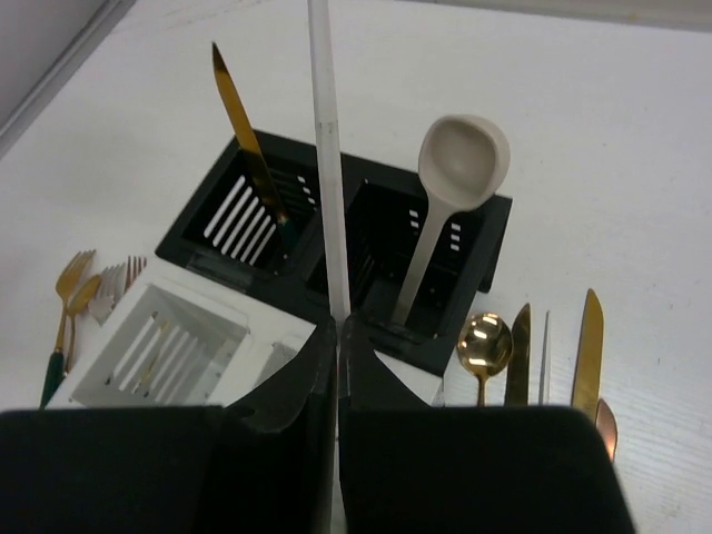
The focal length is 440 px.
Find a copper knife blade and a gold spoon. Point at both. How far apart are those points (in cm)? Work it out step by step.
Copper knife blade: pixel (246, 136), depth ≈ 27.9 cm
Gold spoon: pixel (485, 336), depth ≈ 32.6 cm
Offset across the image ≈ 21.3 cm
Depth offset = 32.6 - 27.9 = 4.7 cm
Straight-line distance = √(offset across the image² + depth offset²) = √(21.3² + 4.7²) = 21.8 cm
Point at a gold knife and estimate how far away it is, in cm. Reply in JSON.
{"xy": [584, 399], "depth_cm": 30.5}
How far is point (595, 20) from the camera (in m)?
0.471
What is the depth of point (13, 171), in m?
0.520
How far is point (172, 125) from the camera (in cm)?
50.5
